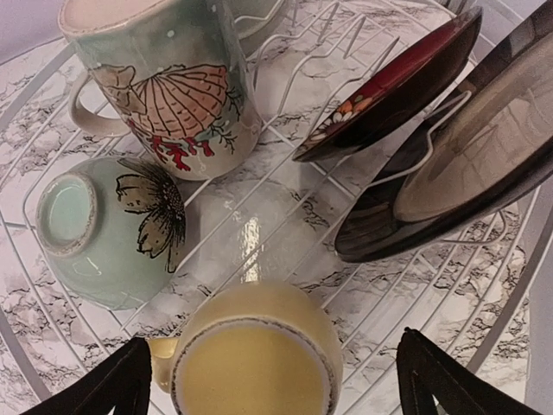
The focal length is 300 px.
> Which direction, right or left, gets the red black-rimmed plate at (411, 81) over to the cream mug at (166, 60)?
left
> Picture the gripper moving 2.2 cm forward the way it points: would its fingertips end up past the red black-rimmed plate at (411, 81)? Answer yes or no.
no
